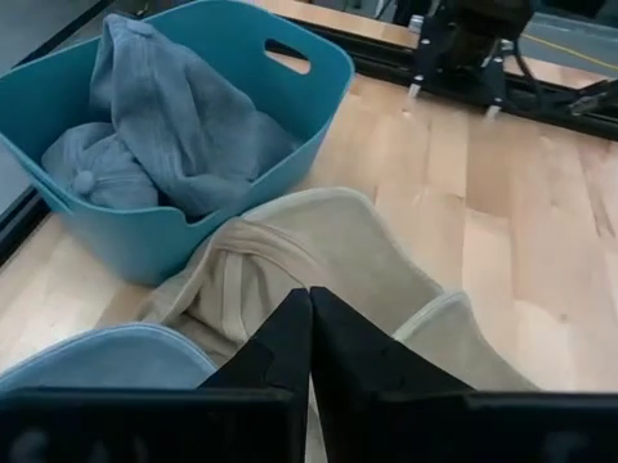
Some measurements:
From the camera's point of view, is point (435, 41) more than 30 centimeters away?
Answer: Yes.
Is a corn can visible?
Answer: No.
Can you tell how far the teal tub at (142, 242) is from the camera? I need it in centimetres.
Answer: ~27.3 centimeters.
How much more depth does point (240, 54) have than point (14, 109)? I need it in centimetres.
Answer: ~14.6 centimeters.
